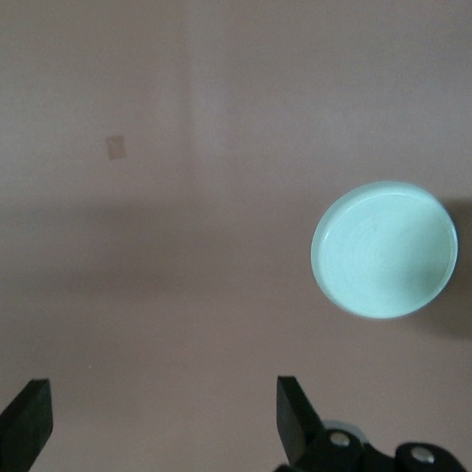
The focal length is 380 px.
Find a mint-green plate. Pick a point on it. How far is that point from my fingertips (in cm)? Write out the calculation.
Where the fingertips would meet: at (165, 384), depth ≈ 16.4 cm
Mint-green plate: at (384, 245), depth ≈ 47.7 cm
Ahead = object depth - fingertip depth = 47.7 - 16.4 = 31.3 cm
Right of the fingertips ≈ 25.6 cm
Down from the fingertips ≈ -5.6 cm
Distance = √(ahead² + right² + down²) = √(31.3² + 25.6² + (-5.6)²) = 40.8 cm
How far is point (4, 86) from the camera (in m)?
0.490
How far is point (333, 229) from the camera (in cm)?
47.8
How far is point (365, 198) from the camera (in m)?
0.468
